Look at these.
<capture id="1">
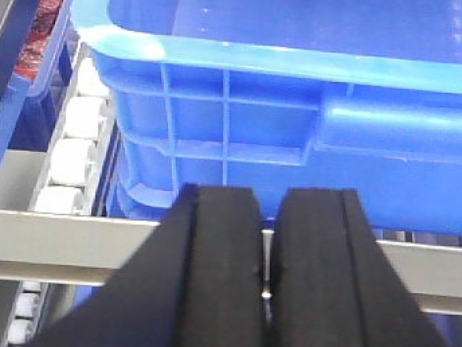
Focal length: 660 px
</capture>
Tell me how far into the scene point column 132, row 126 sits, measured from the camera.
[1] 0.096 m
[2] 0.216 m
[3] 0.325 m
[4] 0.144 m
[3] 0.325 m
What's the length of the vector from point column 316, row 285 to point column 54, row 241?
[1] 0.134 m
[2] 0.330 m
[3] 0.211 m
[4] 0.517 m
[2] 0.330 m
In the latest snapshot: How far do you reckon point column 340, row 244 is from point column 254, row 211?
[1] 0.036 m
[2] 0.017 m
[2] 0.017 m
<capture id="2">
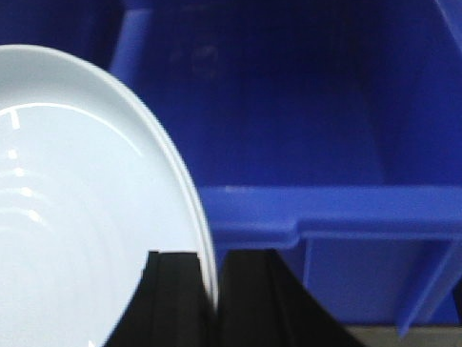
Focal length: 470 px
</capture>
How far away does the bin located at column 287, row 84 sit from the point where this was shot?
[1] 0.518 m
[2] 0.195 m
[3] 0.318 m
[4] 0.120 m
[1] 0.518 m
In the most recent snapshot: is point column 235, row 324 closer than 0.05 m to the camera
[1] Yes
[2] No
[2] No
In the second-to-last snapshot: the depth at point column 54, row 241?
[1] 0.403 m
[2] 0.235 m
[1] 0.403 m
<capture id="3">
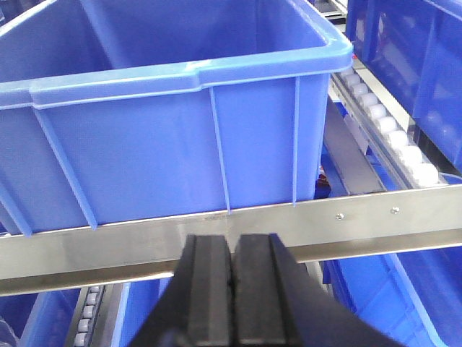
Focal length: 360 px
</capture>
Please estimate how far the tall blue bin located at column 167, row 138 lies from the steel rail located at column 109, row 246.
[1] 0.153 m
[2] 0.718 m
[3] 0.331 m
[1] 0.153 m
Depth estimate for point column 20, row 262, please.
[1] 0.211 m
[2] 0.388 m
[2] 0.388 m
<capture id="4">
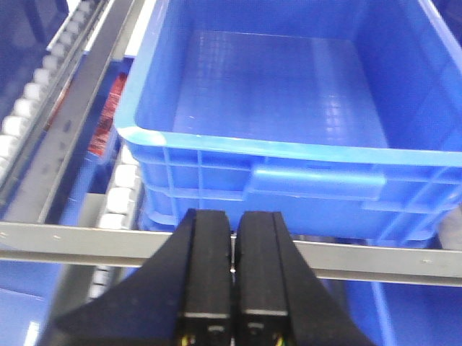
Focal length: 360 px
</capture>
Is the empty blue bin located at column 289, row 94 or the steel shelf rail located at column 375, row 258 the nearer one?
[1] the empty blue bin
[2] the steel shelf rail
[2] the steel shelf rail
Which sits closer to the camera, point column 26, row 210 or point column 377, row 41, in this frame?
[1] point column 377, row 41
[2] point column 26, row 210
[2] point column 26, row 210
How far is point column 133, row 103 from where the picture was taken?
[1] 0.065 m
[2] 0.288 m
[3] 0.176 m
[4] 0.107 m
[2] 0.288 m
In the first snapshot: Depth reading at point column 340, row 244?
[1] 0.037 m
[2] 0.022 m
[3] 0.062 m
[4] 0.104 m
[4] 0.104 m
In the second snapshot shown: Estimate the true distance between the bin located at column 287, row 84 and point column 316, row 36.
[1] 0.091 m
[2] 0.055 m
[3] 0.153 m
[1] 0.091 m
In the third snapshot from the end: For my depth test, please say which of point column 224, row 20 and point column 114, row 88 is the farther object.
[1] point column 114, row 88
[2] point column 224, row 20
[2] point column 224, row 20
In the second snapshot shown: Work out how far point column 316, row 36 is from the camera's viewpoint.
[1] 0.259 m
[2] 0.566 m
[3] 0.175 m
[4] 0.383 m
[2] 0.566 m
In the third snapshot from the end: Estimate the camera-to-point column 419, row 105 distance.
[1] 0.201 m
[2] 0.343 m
[2] 0.343 m
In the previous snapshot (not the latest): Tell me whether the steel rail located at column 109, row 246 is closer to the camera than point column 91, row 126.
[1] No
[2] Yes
[1] No
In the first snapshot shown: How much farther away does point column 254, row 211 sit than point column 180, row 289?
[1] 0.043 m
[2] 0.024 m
[2] 0.024 m
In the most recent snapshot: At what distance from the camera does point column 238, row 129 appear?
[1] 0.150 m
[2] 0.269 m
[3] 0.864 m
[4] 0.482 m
[4] 0.482 m
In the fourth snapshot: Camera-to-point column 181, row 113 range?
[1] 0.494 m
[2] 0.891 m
[1] 0.494 m
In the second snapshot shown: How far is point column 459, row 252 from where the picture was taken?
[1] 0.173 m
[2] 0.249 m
[2] 0.249 m
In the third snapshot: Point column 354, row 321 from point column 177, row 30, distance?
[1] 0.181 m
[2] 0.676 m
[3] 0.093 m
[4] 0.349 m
[2] 0.676 m
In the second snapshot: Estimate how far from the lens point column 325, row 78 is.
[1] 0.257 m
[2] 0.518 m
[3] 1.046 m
[2] 0.518 m
